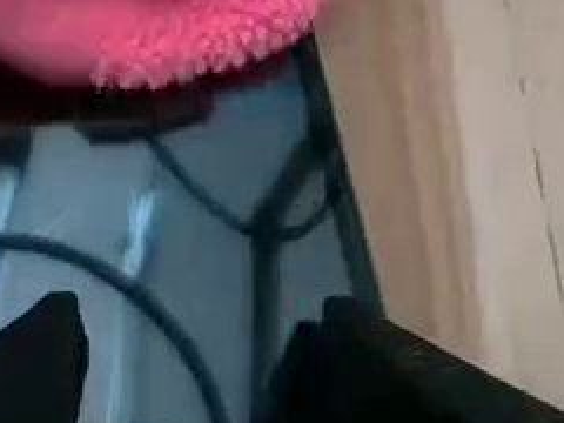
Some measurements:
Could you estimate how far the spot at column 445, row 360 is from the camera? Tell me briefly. The estimated depth of the spot at column 445, row 360 from the camera is 8.9 centimeters.
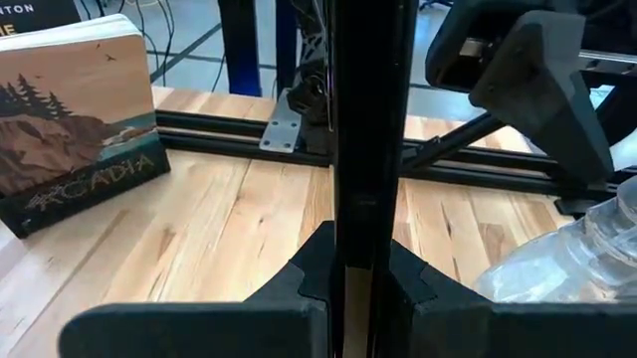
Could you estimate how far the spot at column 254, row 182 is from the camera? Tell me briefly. The estimated depth of the spot at column 254, row 182 from the camera is 43.4 centimeters.
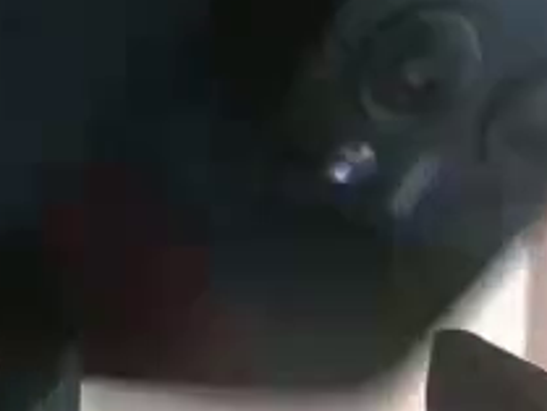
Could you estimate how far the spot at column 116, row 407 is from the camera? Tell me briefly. The estimated depth of the spot at column 116, row 407 from the camera is 12.3 centimeters.
